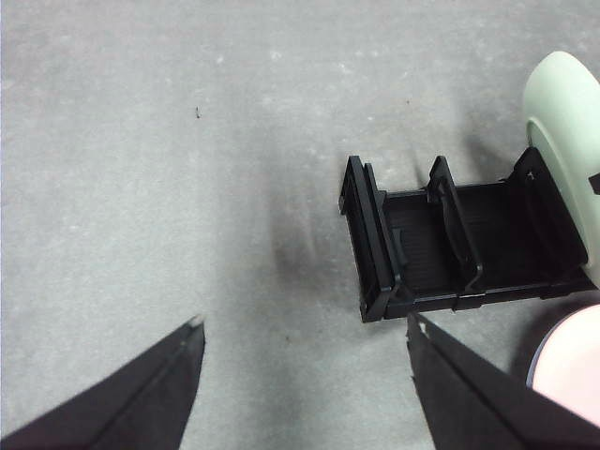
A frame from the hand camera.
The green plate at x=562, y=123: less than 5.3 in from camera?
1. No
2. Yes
1. No
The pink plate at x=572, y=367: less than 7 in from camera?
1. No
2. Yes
1. No
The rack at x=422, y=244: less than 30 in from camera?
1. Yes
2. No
1. Yes
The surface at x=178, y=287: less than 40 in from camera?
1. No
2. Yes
2. Yes
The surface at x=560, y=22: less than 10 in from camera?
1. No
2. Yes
1. No
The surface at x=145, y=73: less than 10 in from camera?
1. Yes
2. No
2. No
